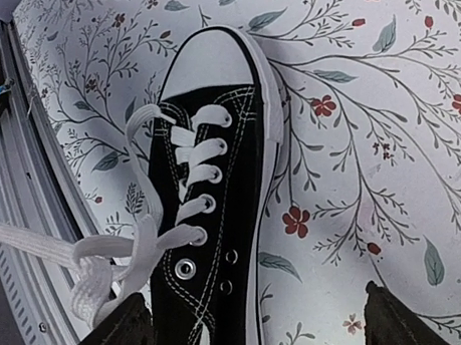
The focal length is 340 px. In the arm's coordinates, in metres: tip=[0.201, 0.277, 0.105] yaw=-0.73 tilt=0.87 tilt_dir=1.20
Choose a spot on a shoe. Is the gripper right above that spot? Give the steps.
Shoe: at (217, 138)
Where the gripper would land: (325, 282)
Offset right in the image ≈ -0.042 m
Offset up in the image ≈ 0.077 m
Image right, in the arm's axes = (cos(yaw), sin(yaw)) = (cos(-0.73), sin(-0.73)) = (0.745, -0.667)
Image up, in the arm's axes = (-sin(yaw), cos(yaw)) = (0.667, 0.745)
Move = offset right · image right + offset up · image up = -0.042 · (0.745, -0.667) + 0.077 · (0.667, 0.745) = (0.020, 0.085) m
Target = tip + move = (0.201, 0.277) + (0.020, 0.085) = (0.221, 0.362) m
Length of the move = √(0.020² + 0.085²) = 0.087 m
Lined up (within 0.02 m)? 0.087 ≥ 0.02, so no
